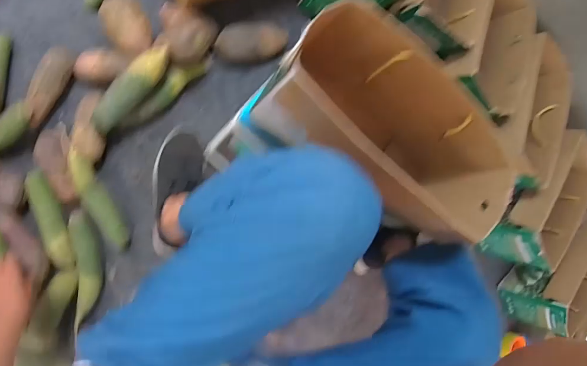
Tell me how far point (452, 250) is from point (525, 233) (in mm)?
298

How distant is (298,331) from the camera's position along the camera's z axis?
750mm

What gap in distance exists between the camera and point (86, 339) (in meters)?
0.349

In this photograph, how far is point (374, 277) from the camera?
0.807 meters

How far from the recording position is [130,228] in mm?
663

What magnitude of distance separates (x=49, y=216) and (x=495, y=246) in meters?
1.022

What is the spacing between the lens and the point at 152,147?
67.8 cm

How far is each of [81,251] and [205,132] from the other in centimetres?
34.1

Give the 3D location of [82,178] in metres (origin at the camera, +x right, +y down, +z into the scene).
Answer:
(-0.383, -0.014, 0.583)

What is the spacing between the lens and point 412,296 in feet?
1.513

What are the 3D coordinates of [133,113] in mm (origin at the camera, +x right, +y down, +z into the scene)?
(-288, -131, 609)

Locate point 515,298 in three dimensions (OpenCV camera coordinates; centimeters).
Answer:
(66.2, 32.2, 88.7)

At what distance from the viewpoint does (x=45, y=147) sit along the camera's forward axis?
1.852ft

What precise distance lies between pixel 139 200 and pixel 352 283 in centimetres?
48.9

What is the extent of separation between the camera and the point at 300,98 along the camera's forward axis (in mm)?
405

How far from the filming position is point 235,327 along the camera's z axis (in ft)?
0.990
